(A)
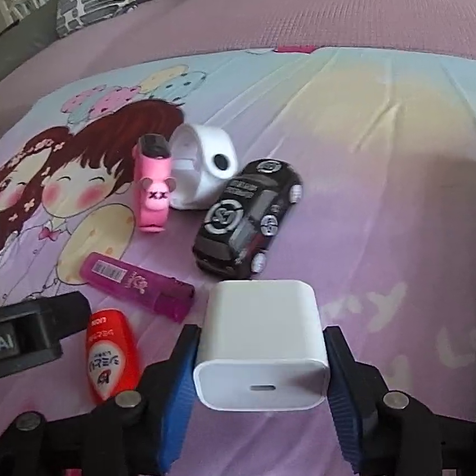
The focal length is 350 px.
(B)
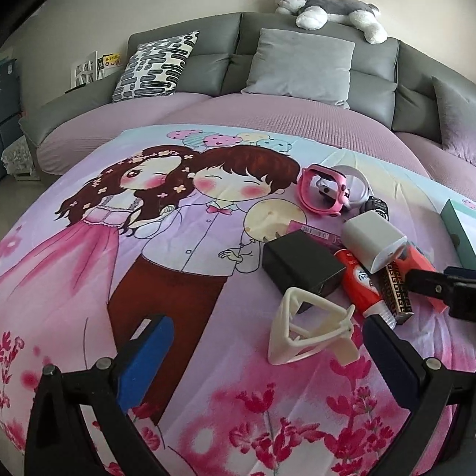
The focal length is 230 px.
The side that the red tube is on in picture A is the left.
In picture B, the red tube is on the right.
